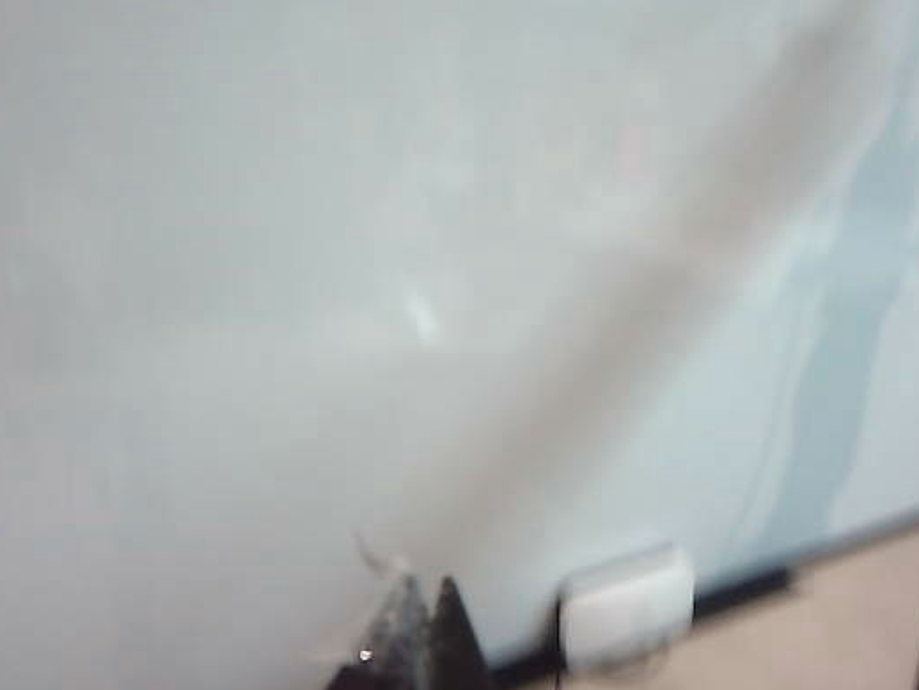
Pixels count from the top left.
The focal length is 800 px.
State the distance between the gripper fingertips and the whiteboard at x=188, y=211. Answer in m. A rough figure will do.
about 0.41 m
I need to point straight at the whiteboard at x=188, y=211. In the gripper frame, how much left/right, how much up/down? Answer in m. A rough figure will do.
left 0.17 m; down 0.11 m
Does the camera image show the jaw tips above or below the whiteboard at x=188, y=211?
below
